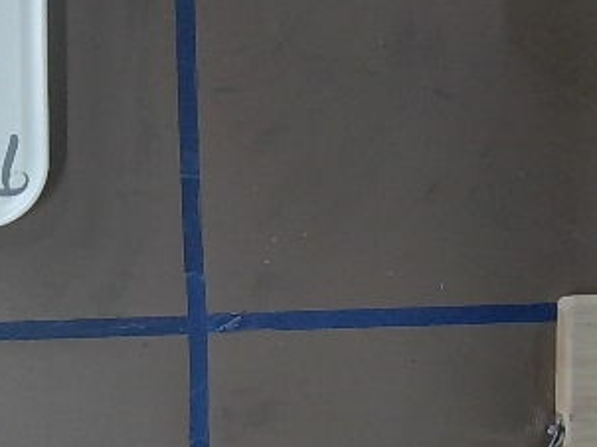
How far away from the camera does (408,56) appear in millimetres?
482

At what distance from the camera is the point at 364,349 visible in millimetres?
482

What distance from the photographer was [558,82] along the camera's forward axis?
489 millimetres

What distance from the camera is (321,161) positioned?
47.8 centimetres

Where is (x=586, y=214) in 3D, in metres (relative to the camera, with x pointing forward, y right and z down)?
(0.492, 0.149, -0.004)

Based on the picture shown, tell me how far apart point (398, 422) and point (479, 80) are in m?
0.182

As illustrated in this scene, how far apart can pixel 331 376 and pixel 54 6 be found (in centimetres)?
23.7

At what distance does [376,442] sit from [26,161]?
23.4 centimetres

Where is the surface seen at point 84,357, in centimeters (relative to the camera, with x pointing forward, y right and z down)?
(46.8, -11.2, 7.0)

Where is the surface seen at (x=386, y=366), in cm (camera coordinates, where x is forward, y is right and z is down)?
(48.3, 4.6, 7.6)

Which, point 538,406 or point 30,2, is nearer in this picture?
point 30,2

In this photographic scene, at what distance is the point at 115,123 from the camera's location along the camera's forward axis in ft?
1.535

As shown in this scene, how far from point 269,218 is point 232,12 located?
4.15 inches

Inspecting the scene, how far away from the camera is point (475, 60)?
0.485 meters

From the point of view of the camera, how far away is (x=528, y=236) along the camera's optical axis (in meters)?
0.489

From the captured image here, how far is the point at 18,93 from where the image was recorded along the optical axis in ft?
1.515

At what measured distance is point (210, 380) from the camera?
47.5cm

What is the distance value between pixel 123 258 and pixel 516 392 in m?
0.219

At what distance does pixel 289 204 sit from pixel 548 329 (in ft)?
0.497
